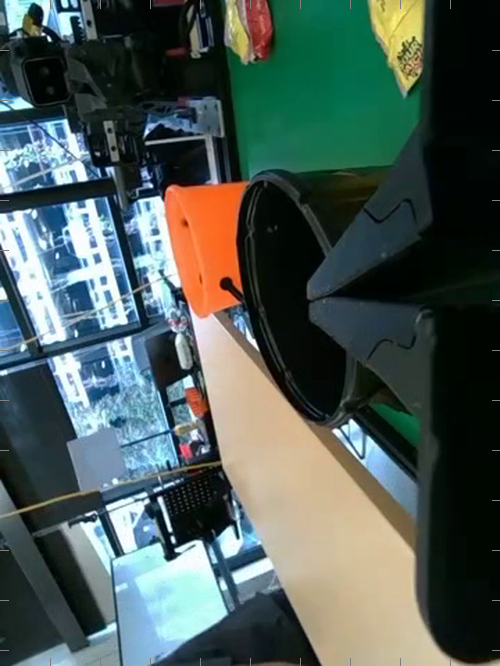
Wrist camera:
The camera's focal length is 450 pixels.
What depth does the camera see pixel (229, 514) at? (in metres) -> 2.49
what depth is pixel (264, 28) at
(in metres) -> 0.50
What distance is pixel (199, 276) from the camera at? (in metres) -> 0.69
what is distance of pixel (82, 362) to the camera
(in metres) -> 3.50
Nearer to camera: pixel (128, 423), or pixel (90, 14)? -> pixel (90, 14)
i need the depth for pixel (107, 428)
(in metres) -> 3.43
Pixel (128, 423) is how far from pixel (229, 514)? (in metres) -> 1.59
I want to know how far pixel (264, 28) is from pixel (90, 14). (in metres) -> 0.18
